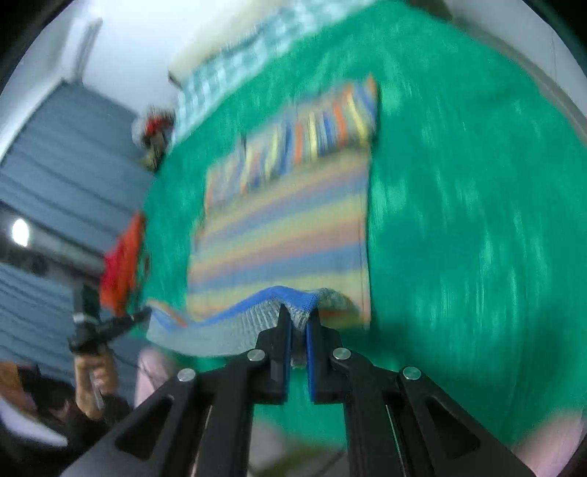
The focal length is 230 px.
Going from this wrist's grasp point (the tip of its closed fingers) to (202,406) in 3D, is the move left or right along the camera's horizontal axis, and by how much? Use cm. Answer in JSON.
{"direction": "left", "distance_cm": 3.4}

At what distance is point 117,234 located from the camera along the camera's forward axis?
1649 millimetres

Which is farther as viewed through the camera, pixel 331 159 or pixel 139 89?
pixel 139 89

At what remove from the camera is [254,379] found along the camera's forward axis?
0.07 metres

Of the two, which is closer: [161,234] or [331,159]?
[331,159]

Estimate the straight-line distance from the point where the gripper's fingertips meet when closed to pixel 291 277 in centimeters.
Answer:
11.6

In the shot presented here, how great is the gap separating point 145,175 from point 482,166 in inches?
99.46

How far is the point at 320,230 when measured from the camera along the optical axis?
243 mm

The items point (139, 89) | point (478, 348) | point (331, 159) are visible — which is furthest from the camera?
point (139, 89)

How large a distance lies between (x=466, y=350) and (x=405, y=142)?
0.699 feet

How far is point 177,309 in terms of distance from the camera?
0.40 m

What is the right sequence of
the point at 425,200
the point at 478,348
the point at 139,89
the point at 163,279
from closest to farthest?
the point at 478,348 → the point at 425,200 → the point at 163,279 → the point at 139,89

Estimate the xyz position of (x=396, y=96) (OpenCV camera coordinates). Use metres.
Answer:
(0.134, -0.206, 0.232)

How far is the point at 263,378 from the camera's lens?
70mm

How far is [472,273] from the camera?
135 mm

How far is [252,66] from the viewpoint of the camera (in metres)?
0.90

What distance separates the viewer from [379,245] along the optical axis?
0.643 ft

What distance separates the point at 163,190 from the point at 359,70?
923 millimetres

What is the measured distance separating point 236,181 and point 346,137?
0.767ft

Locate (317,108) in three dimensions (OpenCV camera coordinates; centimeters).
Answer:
(3.5, -24.1, 33.2)

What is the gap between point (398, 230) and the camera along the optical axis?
7.45 inches

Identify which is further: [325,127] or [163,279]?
[163,279]

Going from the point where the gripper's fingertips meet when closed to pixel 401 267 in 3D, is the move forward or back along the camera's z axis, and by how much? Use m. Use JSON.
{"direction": "forward", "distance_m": 0.048}

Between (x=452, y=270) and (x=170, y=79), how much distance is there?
93.57 inches

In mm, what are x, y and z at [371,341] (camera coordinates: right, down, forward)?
(62, 76, 170)

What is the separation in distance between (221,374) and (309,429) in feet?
0.60

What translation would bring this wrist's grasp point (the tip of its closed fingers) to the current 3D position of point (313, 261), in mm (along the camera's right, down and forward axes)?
(17, -24, 105)
